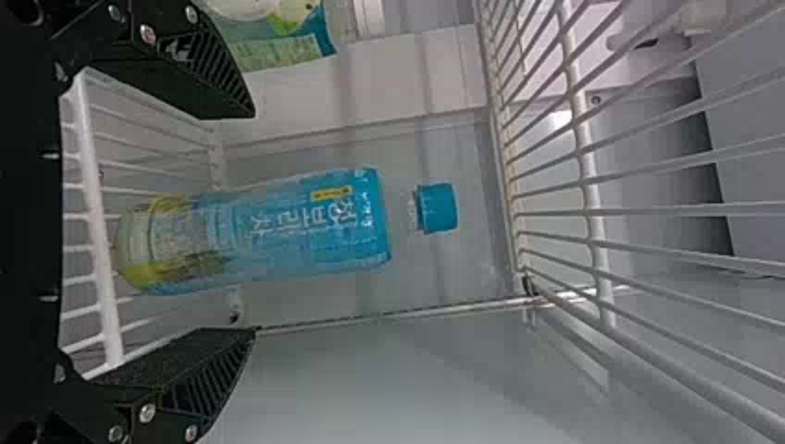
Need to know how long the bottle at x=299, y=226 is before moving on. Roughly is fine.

16 cm

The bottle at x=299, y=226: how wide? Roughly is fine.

5 cm

